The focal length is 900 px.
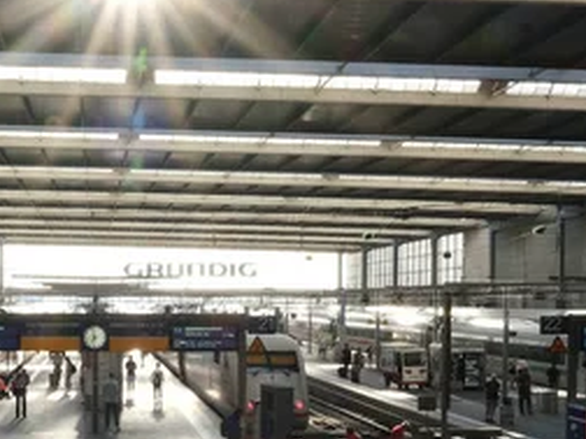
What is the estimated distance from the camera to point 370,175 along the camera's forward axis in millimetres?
45926

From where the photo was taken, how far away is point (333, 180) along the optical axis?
46.4 m

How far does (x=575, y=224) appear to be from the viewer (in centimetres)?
5628

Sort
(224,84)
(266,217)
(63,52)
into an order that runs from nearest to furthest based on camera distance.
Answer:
1. (63,52)
2. (224,84)
3. (266,217)

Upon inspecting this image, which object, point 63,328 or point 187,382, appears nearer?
point 63,328

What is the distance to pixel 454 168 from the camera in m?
44.8

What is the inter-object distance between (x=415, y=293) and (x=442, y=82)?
1254cm

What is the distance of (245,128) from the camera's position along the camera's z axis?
34.5 metres

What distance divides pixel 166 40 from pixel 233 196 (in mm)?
28701

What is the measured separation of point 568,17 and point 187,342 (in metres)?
12.8

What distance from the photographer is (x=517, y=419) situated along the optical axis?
2938 centimetres

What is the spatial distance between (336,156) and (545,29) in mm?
16297

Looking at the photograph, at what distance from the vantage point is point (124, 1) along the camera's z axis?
21862 mm

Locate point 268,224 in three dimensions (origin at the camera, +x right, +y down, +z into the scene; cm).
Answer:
(-185, 38, 6575)

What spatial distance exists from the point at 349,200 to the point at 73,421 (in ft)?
101

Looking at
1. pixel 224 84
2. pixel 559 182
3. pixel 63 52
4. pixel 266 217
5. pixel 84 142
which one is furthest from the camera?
pixel 266 217

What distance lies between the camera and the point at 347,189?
48975mm

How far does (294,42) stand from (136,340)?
1031cm

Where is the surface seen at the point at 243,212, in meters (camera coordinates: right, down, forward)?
(-3.41, -0.43, 60.59)

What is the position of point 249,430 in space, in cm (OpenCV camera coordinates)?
(-84, 413, 1742)

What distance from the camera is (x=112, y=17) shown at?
23.0 meters

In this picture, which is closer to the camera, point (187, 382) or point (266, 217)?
point (187, 382)

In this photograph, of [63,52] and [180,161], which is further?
[180,161]
